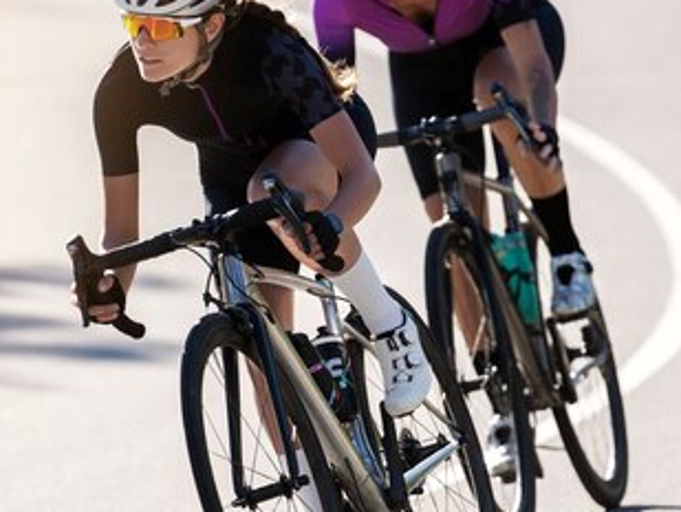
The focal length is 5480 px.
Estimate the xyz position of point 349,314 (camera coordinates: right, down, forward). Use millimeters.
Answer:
(25, 169, 15836)

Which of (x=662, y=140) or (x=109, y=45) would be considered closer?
(x=662, y=140)

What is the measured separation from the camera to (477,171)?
18.1 metres

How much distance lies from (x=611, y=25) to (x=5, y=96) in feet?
17.9

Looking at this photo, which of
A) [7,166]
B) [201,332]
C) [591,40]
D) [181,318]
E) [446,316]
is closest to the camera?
[201,332]

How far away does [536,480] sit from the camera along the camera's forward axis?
19.2 m

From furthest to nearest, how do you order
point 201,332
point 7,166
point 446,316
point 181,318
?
point 7,166 → point 181,318 → point 446,316 → point 201,332

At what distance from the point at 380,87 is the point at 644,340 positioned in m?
13.7

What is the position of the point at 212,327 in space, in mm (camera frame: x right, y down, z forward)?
(-333, 186, 14262)

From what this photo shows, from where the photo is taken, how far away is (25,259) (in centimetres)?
2814

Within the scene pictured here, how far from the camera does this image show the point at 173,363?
78.4 ft

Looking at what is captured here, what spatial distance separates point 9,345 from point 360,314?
30.0 feet

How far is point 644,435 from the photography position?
67.7 feet

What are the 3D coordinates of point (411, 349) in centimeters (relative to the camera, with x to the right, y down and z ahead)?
(20, 27, 1578)

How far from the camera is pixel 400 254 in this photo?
2799 cm

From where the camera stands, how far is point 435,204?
18180mm

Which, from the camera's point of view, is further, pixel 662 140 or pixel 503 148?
pixel 662 140

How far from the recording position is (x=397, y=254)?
27991 mm

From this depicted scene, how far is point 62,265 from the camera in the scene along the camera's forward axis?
2786 cm

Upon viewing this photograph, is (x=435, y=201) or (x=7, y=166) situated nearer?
(x=435, y=201)

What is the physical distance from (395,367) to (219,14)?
1.41 m

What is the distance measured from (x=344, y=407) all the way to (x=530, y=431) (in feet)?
8.71

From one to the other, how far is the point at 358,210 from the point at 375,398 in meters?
6.72
